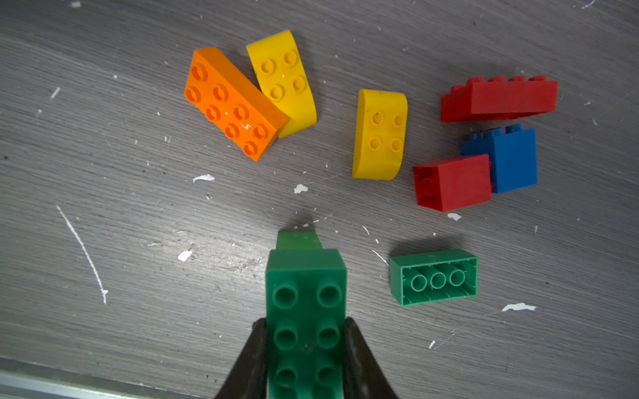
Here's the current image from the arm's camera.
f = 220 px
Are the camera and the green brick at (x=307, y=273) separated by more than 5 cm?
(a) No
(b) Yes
(b)

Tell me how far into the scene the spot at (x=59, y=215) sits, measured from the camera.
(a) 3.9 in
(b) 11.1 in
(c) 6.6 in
(c)

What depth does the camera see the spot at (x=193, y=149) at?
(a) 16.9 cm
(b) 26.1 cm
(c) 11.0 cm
(a)

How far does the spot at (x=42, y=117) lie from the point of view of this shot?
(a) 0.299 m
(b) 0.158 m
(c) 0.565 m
(b)

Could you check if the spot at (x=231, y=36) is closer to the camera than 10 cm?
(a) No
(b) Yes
(a)

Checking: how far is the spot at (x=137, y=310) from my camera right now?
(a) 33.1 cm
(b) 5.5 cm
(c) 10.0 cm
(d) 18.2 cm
(d)

